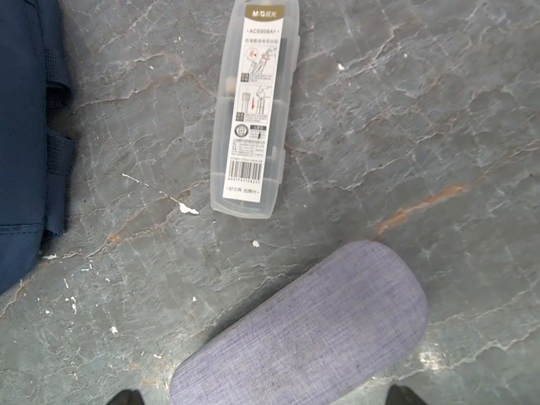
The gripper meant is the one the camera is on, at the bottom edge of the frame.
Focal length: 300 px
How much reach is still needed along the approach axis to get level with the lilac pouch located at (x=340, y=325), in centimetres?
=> 5.4 cm or so.
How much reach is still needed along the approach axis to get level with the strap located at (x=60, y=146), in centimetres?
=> 15.9 cm or so.
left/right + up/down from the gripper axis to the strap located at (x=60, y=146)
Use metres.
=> Move the gripper 0.144 m left and 0.041 m up.
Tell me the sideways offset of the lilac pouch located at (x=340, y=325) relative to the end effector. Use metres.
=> Should be 0.041 m right.
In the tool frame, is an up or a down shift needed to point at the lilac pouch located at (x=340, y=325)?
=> It's down.
